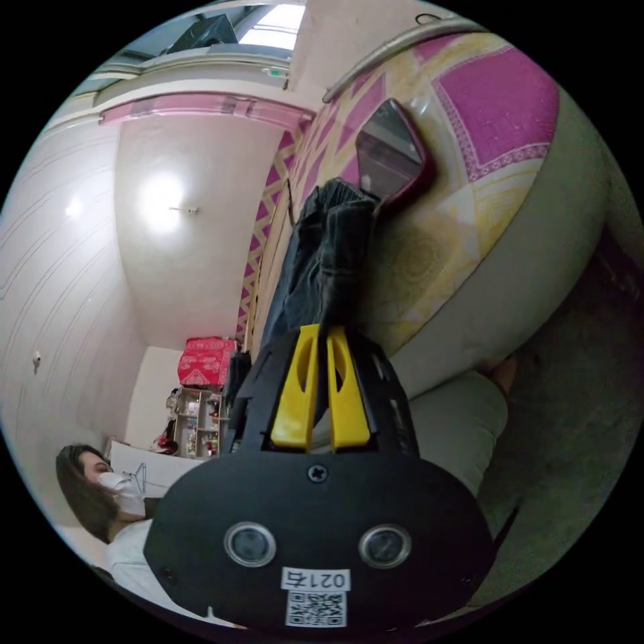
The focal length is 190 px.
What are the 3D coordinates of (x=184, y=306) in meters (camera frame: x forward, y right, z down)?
(2.492, -2.186, -0.313)

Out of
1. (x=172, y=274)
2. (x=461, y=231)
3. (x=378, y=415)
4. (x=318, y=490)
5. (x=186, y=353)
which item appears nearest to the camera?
(x=318, y=490)

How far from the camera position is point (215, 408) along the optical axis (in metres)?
2.733

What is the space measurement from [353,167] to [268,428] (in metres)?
0.342

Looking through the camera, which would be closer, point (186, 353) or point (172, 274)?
point (172, 274)

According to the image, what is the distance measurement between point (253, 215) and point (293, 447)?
91.00 inches

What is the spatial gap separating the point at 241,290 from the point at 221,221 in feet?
3.429

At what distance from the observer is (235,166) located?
53.26 inches

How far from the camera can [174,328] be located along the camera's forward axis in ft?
8.978

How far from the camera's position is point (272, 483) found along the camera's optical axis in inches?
1.59

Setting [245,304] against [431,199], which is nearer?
[431,199]

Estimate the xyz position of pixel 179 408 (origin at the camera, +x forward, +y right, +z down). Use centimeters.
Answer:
(238.4, -237.0, 135.8)

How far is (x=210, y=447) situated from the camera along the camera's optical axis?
2.310m

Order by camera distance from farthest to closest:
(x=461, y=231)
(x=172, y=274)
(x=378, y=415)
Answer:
(x=172, y=274), (x=461, y=231), (x=378, y=415)

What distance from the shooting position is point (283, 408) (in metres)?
0.069

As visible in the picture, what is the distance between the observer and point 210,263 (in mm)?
2131

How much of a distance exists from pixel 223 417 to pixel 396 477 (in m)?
3.430

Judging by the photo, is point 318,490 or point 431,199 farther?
point 431,199

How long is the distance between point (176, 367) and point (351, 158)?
3.966 meters

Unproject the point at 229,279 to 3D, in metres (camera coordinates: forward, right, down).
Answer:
(2.397, -1.319, -0.652)

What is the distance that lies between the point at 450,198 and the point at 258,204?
2201mm

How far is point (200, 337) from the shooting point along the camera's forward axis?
3.086 meters

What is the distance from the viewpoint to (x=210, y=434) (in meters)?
2.463
